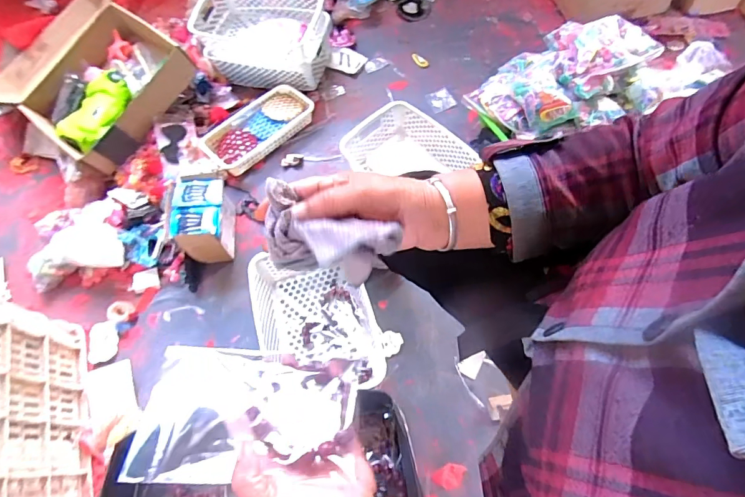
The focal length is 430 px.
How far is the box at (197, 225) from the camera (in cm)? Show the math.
Edges: (204, 177), (204, 264)
Physical span ≈ 17.8 cm
Span in pixels = 264 − 177 = 87 px
Depth = focal length × physical span ÷ span in pixels = 430 × 17.8 ÷ 87 = 88.0 cm
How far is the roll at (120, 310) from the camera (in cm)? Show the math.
Edges: (106, 311), (135, 311)
Physical span ≈ 5.8 cm
Span in pixels = 135 − 106 = 29 px
Depth = focal length × physical span ÷ span in pixels = 430 × 5.8 ÷ 29 = 86.0 cm
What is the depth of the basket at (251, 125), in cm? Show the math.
Edges: (211, 158), (301, 92)
Physical span ≈ 26.8 cm
Span in pixels = √((301 − 211)² + (158 − 92)²) = 112 px
Depth = focal length × physical span ÷ span in pixels = 430 × 26.8 ÷ 112 = 102.9 cm
